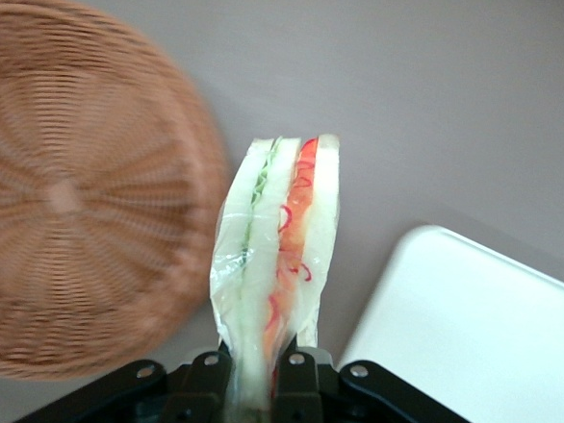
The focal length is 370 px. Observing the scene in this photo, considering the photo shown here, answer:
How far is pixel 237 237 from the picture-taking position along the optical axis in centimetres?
15.1

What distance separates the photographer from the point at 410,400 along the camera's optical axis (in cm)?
9.5

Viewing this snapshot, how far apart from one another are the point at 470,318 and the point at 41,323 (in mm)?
389

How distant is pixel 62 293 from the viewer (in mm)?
336

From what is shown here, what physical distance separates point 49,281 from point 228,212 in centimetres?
25.8

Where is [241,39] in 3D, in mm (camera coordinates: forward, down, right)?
(322, -148, -35)

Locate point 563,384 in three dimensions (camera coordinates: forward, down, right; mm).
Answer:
(356, 169, 275)

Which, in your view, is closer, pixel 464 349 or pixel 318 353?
pixel 318 353

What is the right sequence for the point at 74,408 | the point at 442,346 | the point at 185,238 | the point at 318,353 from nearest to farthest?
the point at 74,408 → the point at 318,353 → the point at 185,238 → the point at 442,346

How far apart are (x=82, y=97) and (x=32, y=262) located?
15.1 cm

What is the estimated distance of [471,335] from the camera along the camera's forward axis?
1.151ft

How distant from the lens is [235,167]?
0.33 meters

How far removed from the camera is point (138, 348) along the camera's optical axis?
0.966 feet

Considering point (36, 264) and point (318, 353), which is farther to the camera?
point (36, 264)

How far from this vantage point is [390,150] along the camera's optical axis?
33.3 cm

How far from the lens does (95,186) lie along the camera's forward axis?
32.4cm

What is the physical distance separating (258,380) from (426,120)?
0.29m

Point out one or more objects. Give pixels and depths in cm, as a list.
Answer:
- sandwich (275,263): 14.0 cm
- tray (482,330): 35.0 cm
- basket (75,195): 32.5 cm
